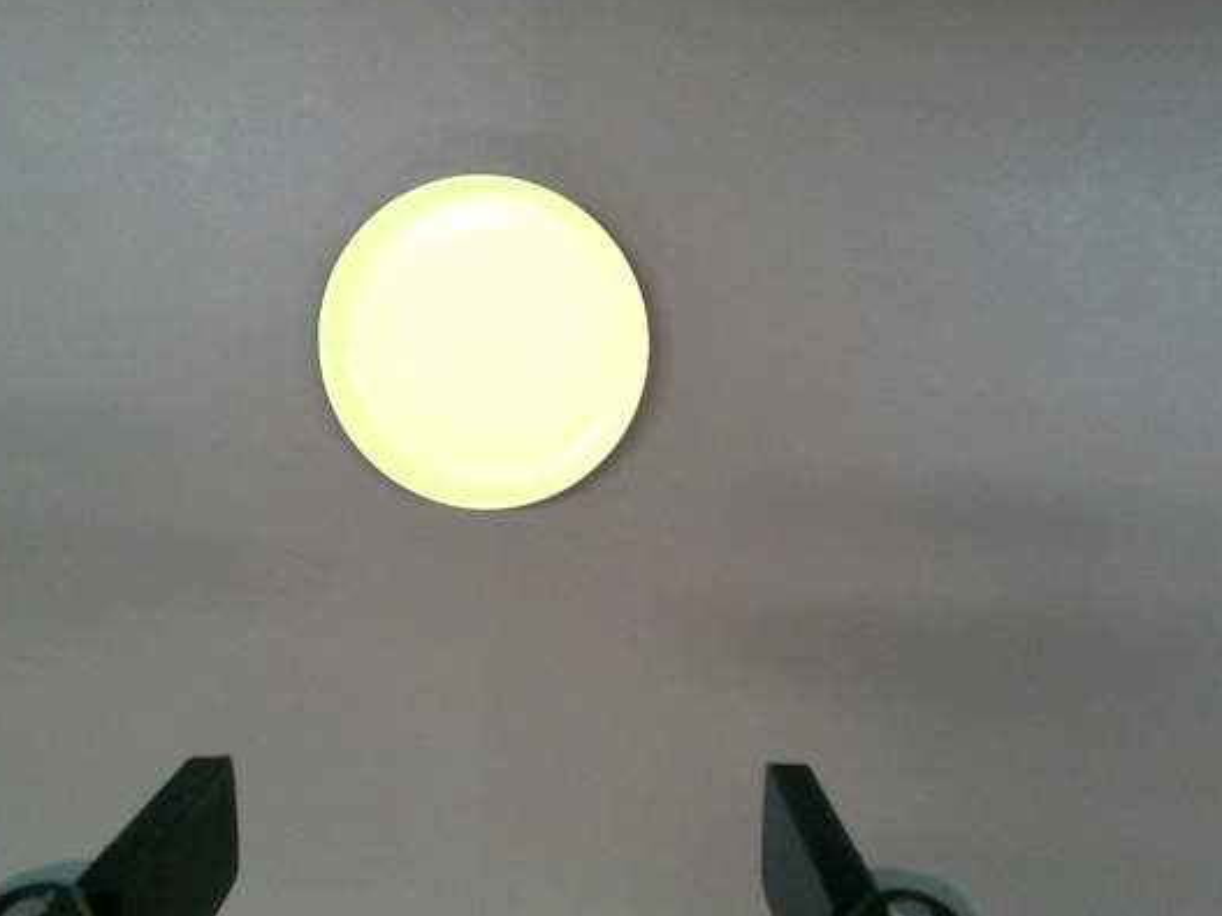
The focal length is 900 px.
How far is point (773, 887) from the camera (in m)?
0.142
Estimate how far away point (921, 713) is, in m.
0.535
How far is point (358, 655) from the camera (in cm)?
55.6
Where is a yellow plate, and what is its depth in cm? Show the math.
Location: (483, 335)
Edge pixels: (366, 225), (601, 459)
Apparent span = √((601 - 366)² + (459 - 225)²) = 332 px
Actual span ≈ 18.5 cm
Distance = focal length × actual span / apparent span = 900 × 18.5 / 332 = 50.2 cm
